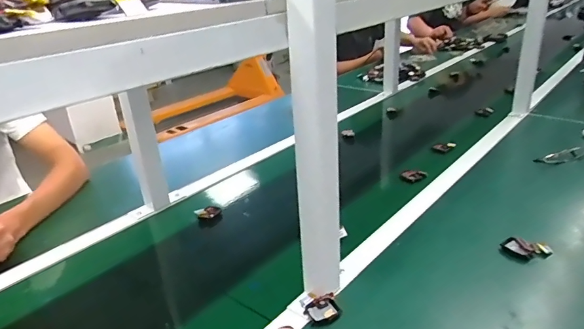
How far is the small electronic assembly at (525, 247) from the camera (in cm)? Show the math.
Endpoints: (500, 243), (550, 255)
Actual size: about 8.4 cm
Apparent size = sqrt((550 - 500)^2 + (255 - 243)^2) = 51 px
Focal length: about 430 px
Distance = focal length * actual size / apparent size = 430 * 8.4 / 51 = 70.8 cm
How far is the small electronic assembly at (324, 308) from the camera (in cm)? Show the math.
Endpoints: (303, 311), (341, 311)
Actual size: about 5.3 cm
Apparent size = 341 - 303 = 38 px
Distance = focal length * actual size / apparent size = 430 * 5.3 / 38 = 60.0 cm
